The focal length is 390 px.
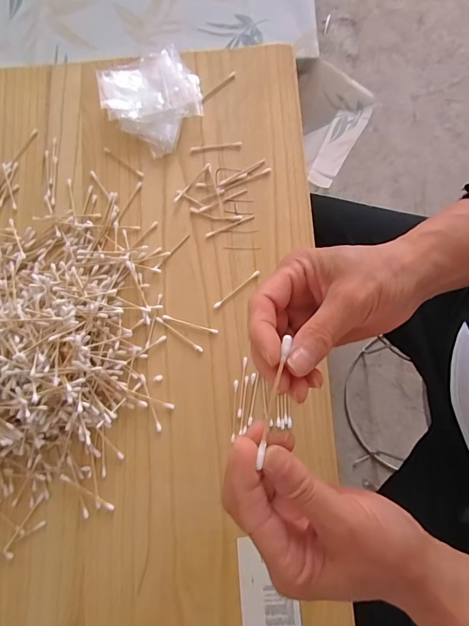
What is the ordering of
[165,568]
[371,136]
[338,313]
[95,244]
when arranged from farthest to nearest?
1. [371,136]
2. [95,244]
3. [165,568]
4. [338,313]

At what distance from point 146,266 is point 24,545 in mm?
345

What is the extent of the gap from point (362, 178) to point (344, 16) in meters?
0.518

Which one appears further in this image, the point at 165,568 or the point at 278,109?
the point at 278,109

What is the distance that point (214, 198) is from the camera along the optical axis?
52.3 cm

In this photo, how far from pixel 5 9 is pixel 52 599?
859 millimetres

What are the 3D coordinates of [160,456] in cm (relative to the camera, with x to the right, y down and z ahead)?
(-8.7, 16.7, 45.5)

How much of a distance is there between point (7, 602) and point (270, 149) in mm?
621

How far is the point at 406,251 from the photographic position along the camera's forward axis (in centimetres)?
24.3

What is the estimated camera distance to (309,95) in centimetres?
66.0

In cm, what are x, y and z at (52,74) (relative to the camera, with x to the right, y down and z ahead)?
(-26.5, -34.7, 57.2)

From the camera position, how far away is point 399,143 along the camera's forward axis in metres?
1.044

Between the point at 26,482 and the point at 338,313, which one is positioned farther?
the point at 26,482

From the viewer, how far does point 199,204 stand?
0.522 meters

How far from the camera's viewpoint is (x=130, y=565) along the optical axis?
0.432 metres

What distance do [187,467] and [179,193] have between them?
346 mm

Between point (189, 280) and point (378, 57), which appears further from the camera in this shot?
point (378, 57)

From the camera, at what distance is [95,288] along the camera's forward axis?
0.477m

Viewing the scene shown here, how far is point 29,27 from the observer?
64.3 cm

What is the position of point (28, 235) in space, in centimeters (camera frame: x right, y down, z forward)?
(-27.1, -10.1, 51.5)

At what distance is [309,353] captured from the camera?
0.715ft

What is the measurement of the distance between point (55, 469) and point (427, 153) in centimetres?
110.4

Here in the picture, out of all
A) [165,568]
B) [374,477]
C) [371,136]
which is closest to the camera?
[165,568]
